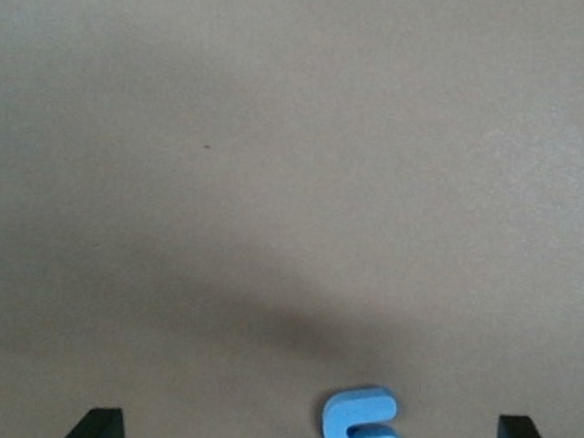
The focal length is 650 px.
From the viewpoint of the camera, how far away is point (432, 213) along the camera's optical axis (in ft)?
0.67

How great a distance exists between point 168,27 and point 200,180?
4.8cm

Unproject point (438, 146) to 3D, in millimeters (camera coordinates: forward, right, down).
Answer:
(202, 47, -23)

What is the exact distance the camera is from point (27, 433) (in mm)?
219

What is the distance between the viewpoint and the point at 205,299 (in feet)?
0.69

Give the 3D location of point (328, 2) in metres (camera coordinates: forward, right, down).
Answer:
(0.198, 0.011, -0.067)

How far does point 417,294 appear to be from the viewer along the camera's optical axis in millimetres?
209

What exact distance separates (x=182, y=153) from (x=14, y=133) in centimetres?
5.2

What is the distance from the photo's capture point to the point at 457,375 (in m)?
0.21

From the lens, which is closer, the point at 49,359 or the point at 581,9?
the point at 581,9

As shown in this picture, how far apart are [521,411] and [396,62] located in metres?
0.12

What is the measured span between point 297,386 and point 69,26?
0.13 metres

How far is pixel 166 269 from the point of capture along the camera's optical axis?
211 mm

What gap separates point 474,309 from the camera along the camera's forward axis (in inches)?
8.21

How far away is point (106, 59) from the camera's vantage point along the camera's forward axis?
20.3 cm

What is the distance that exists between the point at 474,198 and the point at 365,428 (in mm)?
83

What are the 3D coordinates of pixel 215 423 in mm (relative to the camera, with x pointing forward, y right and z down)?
(217, -24, 67)

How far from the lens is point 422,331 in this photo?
0.689 ft

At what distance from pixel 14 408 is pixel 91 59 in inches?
4.49
